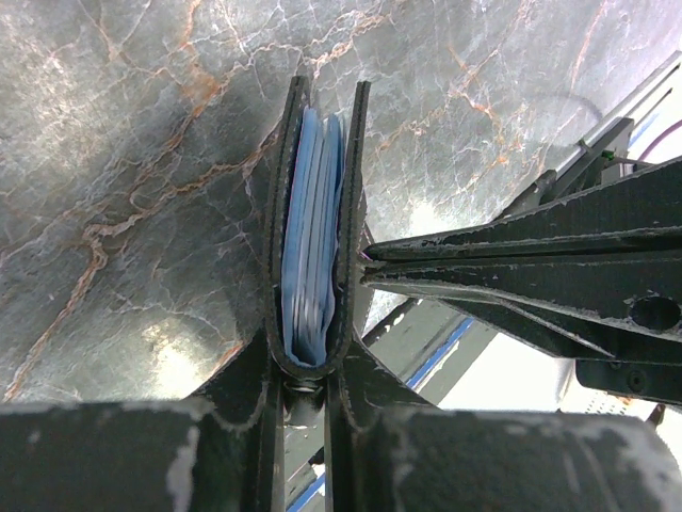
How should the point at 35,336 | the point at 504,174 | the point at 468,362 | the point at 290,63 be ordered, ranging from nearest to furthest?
1. the point at 35,336
2. the point at 290,63
3. the point at 504,174
4. the point at 468,362

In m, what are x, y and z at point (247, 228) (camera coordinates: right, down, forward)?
(-0.030, -0.009, 0.145)

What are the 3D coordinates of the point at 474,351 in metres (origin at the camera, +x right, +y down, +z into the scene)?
(0.100, 0.072, 0.352)

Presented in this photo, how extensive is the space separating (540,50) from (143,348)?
261 mm

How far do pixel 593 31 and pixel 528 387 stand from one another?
39.6 cm

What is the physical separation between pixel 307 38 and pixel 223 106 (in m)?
0.036

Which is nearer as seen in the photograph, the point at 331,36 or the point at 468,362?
the point at 331,36

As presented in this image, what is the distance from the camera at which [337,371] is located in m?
0.092

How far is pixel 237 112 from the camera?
0.128 metres

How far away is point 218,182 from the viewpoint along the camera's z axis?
131mm

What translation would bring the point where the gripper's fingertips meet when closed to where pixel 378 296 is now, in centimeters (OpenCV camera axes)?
(2.9, 0.0, 7.6)

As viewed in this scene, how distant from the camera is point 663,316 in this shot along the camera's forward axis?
0.347 feet

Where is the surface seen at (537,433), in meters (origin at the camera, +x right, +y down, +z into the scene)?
(0.014, 0.013, 0.035)

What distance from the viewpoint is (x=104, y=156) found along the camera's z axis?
0.104m

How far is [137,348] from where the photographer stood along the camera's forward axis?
0.129m

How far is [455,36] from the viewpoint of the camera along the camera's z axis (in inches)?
7.77

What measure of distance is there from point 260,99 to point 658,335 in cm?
11.6

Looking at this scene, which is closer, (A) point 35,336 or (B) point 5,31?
(B) point 5,31

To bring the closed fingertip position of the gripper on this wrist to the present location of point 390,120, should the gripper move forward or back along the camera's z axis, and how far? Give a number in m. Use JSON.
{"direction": "forward", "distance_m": 0.034}

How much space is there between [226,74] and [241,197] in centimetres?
3.6

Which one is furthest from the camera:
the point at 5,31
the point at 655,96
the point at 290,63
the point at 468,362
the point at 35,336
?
the point at 655,96

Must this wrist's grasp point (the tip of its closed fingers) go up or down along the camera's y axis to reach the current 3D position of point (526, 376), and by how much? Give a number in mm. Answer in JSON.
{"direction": "down", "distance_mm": 116}

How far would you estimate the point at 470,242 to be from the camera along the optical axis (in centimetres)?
13.4

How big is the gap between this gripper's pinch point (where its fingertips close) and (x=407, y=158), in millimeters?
90

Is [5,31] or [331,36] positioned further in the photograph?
[331,36]

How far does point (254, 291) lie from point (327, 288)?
0.215ft

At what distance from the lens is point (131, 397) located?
0.133 m
